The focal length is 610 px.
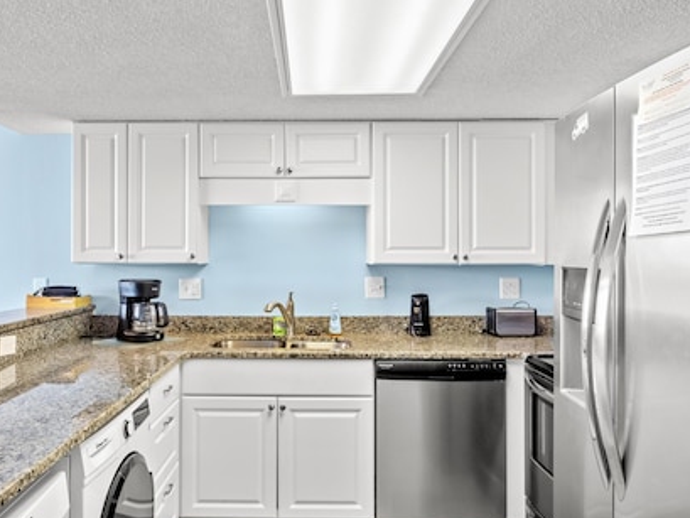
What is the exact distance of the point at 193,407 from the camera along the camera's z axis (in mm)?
2885

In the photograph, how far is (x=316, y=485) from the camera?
2.93m

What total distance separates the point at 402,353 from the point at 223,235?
4.29 feet

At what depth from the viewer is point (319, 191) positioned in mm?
3320

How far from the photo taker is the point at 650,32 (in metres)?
2.11

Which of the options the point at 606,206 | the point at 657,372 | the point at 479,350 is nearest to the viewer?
the point at 657,372

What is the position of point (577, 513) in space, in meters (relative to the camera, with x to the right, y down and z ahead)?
(0.62, 0.68, 1.72)

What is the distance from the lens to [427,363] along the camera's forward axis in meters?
2.96

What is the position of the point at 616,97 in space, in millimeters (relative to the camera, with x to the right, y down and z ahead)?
(633, -382, 1503)

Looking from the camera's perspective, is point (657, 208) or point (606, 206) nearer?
point (657, 208)

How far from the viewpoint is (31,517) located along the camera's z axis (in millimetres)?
1199

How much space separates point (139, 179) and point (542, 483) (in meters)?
2.45

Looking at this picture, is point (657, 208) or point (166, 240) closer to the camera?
point (657, 208)

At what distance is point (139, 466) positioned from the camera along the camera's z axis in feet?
6.60

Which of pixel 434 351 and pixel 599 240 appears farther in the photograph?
pixel 434 351

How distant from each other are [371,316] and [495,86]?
1.49m

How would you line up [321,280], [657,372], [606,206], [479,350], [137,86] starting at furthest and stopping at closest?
[321,280] > [479,350] > [137,86] > [606,206] > [657,372]

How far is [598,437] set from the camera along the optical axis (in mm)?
1494

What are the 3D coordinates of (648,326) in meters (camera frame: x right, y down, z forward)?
(0.62, 0.14, 1.32)

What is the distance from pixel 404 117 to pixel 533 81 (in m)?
0.77

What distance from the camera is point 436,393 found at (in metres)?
2.95

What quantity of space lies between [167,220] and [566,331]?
7.14 ft

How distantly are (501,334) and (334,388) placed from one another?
106 cm
